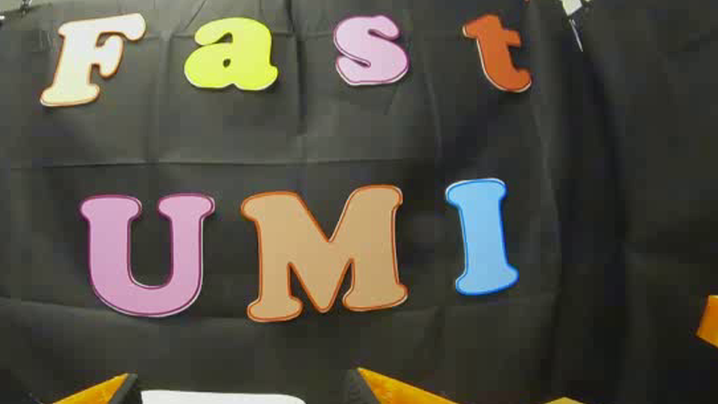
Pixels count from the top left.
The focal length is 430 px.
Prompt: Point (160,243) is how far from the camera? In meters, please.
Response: I'd say 0.766 meters.

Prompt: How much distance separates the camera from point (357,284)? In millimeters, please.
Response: Looks like 850 millimeters.

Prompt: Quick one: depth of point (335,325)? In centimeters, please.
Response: 83.4 centimeters.

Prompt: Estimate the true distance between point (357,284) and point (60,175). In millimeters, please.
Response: approx 691 millimeters

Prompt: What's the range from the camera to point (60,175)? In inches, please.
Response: It's about 28.8 inches away.

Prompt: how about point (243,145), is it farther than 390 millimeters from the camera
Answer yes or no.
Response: yes

